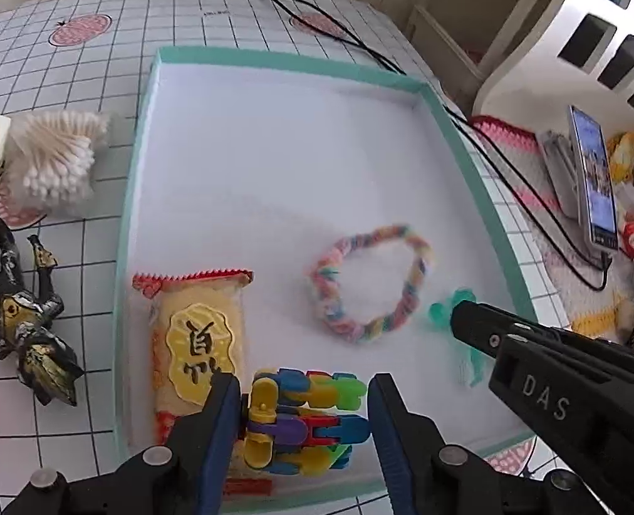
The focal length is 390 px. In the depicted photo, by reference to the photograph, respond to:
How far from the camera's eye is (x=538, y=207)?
341 millimetres

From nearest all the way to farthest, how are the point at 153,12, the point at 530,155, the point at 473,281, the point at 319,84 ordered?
1. the point at 473,281
2. the point at 319,84
3. the point at 153,12
4. the point at 530,155

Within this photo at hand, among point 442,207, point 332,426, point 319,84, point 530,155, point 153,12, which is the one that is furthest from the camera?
point 530,155

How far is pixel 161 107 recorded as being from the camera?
0.804 feet

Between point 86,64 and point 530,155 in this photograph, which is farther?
point 530,155

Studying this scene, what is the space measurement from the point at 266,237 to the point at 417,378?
116mm

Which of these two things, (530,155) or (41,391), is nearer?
(41,391)

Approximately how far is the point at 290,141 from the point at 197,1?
0.261m

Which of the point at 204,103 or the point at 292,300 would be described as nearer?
the point at 292,300

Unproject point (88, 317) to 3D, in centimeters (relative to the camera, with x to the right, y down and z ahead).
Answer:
(-11.4, 2.8, 16.7)

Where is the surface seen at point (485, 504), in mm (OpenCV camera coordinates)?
(34, 48, 59)

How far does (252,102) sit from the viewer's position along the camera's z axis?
0.272 m

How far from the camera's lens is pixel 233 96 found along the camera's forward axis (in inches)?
10.61

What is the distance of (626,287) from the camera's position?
0.347 metres

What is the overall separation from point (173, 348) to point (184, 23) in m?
0.337

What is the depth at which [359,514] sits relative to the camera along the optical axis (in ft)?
0.514

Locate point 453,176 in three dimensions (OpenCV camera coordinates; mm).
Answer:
(108, -65, 287)

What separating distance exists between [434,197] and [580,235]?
0.214m

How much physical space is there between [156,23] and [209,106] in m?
0.163

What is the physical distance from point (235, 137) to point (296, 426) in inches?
7.87

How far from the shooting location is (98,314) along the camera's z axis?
16.9cm

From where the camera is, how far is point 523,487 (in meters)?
0.068

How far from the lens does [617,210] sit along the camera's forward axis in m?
0.425
